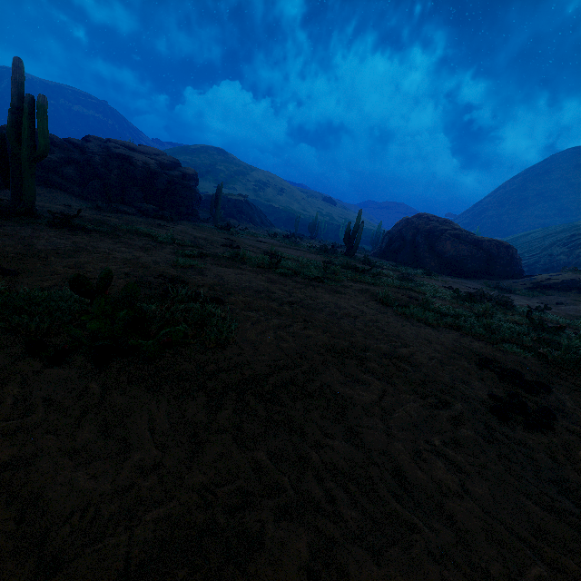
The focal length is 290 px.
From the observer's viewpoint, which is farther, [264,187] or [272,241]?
[264,187]

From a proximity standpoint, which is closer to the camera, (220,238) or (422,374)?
(422,374)

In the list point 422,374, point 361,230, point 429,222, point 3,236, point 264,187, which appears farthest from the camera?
point 264,187

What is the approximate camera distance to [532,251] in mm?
44156

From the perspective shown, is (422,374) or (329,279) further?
(329,279)

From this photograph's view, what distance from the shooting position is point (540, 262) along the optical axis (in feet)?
124

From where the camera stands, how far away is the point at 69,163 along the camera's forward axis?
18.3m

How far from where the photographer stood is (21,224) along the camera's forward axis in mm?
6930

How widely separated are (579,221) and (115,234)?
245 ft

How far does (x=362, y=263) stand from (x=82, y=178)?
1753 cm

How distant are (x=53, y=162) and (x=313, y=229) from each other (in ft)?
95.4

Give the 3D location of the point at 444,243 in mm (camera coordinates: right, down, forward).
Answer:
(11935, -3626, 22531)

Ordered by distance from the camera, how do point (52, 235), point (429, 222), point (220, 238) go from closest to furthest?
point (52, 235) < point (220, 238) < point (429, 222)

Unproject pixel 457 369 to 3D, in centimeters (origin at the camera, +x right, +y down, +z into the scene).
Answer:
(207, 97, 359)

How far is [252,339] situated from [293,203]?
75181 millimetres

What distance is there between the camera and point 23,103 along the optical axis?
25.0 ft

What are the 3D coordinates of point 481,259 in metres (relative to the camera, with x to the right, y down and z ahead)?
(13.81, -2.26, 21.00)

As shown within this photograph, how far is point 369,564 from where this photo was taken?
1211 mm

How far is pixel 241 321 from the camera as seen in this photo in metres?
3.63

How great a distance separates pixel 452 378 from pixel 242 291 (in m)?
3.35

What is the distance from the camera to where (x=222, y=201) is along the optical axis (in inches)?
1431

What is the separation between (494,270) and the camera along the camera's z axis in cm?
2095

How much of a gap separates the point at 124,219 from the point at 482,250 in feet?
75.8
